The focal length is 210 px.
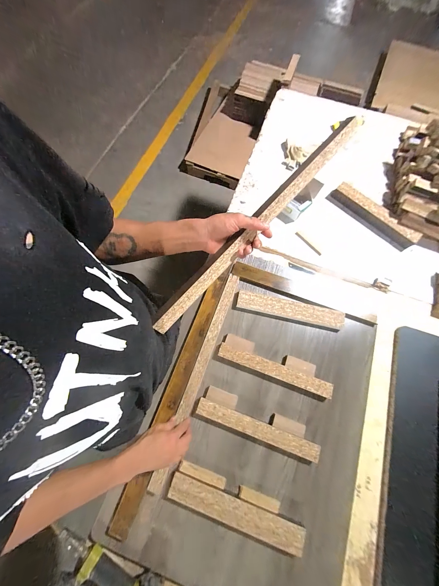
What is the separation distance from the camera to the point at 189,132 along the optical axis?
1.629 meters

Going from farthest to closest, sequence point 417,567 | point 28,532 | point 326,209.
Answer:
point 326,209 → point 417,567 → point 28,532

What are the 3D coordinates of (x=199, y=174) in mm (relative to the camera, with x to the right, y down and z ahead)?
(-164, -953, 1699)

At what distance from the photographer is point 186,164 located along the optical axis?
5.438 ft

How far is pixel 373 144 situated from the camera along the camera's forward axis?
829 mm

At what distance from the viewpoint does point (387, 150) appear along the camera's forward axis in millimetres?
817

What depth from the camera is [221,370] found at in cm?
58.8

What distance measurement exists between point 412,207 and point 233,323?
2.216 ft

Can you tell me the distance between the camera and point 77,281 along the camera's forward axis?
0.623ft

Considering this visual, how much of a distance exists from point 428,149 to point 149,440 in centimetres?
116.1

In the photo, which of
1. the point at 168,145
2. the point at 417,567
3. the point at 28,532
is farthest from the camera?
the point at 168,145

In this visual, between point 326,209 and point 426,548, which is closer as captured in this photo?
point 426,548

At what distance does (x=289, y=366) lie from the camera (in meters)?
0.571

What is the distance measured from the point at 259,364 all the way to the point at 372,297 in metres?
0.419

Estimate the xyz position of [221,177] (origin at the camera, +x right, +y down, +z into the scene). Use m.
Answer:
(0.018, -0.916, 1.684)

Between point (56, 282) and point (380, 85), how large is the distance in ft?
9.572

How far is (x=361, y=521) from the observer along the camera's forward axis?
50.2 cm

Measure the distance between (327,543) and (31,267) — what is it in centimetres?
79.3

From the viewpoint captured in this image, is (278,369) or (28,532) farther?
(278,369)

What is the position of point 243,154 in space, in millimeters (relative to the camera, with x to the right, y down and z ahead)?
(202, -1165, 1789)

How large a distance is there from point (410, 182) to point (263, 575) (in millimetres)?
1133

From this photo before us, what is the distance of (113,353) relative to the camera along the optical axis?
0.239 metres

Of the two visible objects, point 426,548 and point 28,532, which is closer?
point 28,532
